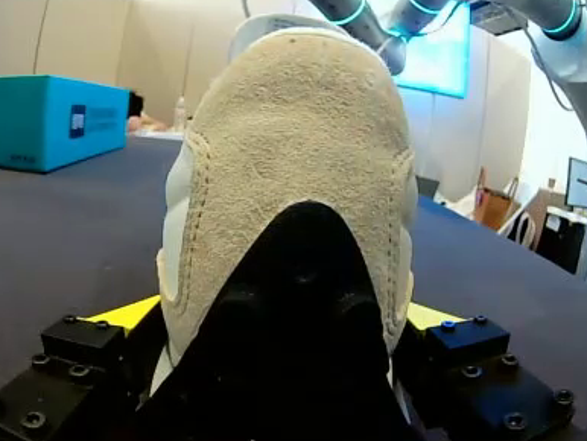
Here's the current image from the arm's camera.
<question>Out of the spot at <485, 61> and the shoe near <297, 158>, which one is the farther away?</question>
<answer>spot at <485, 61></answer>
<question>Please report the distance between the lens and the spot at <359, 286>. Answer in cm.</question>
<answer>7.1</answer>
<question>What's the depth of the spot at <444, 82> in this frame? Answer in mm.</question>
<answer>1680</answer>
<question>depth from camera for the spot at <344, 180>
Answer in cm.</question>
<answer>7.6</answer>
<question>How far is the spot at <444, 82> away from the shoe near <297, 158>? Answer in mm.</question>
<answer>2022</answer>
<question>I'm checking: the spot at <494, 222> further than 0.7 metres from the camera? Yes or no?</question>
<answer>yes</answer>
